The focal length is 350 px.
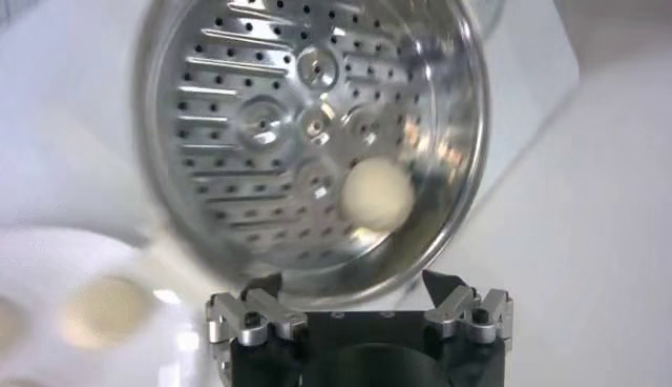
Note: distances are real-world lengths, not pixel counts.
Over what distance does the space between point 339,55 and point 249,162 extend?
13.3 cm

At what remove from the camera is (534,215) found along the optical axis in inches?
21.60

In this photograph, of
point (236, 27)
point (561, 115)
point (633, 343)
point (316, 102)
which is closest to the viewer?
point (236, 27)

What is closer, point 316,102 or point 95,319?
point 316,102

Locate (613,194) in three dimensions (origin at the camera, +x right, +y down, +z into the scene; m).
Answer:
(0.393, -0.008, 0.488)

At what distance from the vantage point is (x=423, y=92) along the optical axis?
0.373 m

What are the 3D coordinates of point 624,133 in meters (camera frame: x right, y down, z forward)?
(0.459, -0.107, 0.550)

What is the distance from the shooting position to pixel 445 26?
31.4cm

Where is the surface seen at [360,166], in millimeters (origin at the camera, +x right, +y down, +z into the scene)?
(22, -33, 347)

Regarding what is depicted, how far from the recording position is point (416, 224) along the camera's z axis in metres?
0.348

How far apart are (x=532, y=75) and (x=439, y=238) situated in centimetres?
49.1

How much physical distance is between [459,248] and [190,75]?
497mm

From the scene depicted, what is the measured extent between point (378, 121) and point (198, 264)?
0.716 ft

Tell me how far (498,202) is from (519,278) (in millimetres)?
166

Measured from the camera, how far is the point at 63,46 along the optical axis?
360mm

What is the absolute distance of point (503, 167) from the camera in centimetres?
64.1

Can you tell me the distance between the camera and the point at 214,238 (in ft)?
1.008

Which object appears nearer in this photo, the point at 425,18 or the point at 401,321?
the point at 401,321

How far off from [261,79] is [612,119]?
1.981 feet

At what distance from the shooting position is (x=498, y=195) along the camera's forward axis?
62.7 cm

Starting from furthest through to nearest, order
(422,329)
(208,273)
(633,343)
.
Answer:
(633,343) > (208,273) > (422,329)

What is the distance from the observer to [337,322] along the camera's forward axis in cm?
15.7

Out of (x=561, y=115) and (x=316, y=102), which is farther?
(x=561, y=115)
